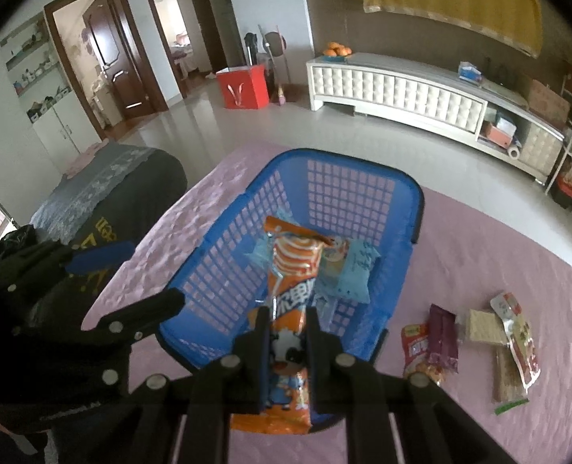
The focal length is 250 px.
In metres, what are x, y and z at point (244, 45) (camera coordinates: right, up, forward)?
(-0.340, 1.546, 1.564)

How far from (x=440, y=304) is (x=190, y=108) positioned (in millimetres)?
2612

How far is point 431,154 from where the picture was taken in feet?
3.750

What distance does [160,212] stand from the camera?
0.684m

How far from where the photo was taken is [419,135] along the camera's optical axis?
1.260m

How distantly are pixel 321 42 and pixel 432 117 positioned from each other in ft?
3.280

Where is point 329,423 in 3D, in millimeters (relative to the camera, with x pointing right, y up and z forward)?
(27, -117, 115)

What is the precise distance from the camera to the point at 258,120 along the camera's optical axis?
163.1cm

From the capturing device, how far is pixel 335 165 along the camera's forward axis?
10.91 inches

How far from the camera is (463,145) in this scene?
3.845 feet

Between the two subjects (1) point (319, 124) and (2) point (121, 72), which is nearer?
(1) point (319, 124)

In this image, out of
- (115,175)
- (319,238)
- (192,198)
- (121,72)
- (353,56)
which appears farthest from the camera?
(121,72)

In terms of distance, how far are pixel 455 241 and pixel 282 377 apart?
352 mm

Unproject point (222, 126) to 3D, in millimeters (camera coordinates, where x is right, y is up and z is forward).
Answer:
(-471, 802, 1682)

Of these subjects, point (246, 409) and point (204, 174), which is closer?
point (246, 409)

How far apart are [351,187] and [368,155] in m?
1.037

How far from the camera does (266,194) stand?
0.917 ft

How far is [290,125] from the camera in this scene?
1.508 m

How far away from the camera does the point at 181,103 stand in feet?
7.734

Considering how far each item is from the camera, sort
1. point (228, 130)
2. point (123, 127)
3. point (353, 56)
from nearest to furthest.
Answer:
point (353, 56), point (228, 130), point (123, 127)

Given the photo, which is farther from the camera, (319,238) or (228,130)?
(228,130)

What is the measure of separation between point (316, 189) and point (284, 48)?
1880mm

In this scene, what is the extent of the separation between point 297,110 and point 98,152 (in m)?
1.326
